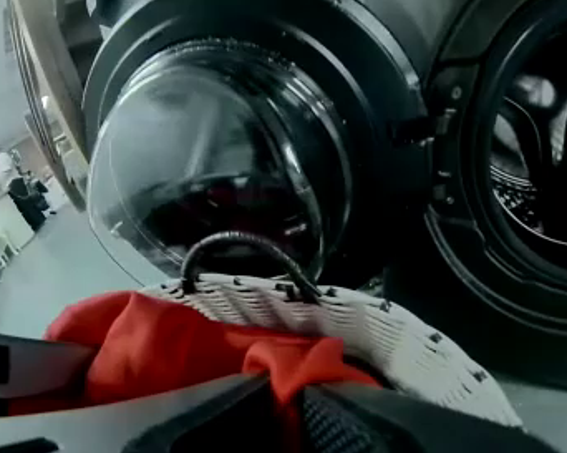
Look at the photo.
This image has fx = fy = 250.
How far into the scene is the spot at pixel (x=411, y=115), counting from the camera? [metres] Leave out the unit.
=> 0.214
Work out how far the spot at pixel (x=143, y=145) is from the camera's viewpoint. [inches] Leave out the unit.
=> 8.5
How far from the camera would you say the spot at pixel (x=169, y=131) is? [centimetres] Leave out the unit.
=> 20.4
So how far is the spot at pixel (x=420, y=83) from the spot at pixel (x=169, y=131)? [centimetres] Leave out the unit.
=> 23.6
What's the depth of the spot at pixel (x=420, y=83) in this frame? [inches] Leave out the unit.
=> 8.2
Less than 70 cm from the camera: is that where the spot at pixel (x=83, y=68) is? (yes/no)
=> no
